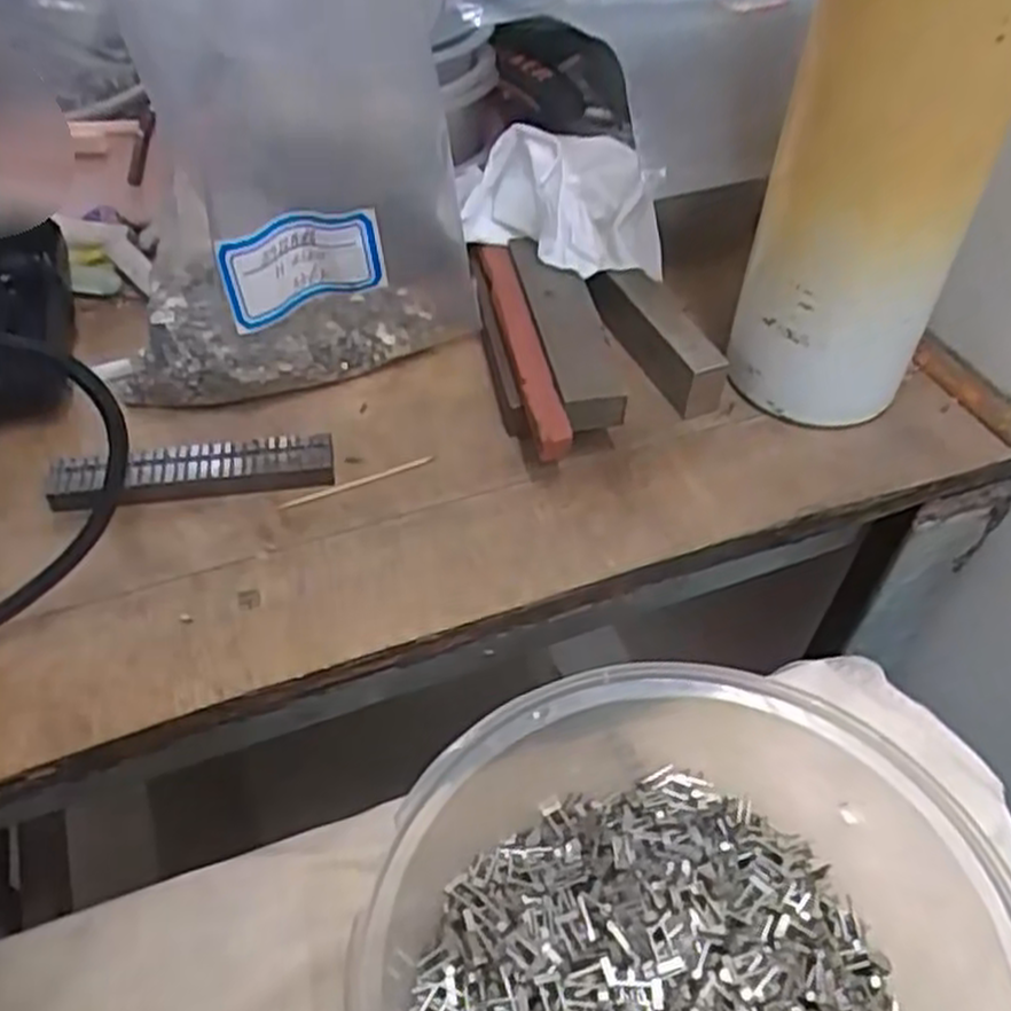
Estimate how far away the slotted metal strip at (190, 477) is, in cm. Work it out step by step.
Edges: (45, 486), (333, 457)
Real size: about 10.4 cm
Apparent size = sqrt((333 - 45)^2 + (486 - 457)^2) = 289 px
Focal length: about 910 px
Depth = focal length * real size / apparent size = 910 * 10.4 / 289 = 32.7 cm
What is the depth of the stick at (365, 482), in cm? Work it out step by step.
Edges: (278, 508), (433, 458)
Real size: about 6.0 cm
Apparent size = sqrt((433 - 278)^2 + (508 - 458)^2) = 163 px
Depth = focal length * real size / apparent size = 910 * 6.0 / 163 = 33.5 cm
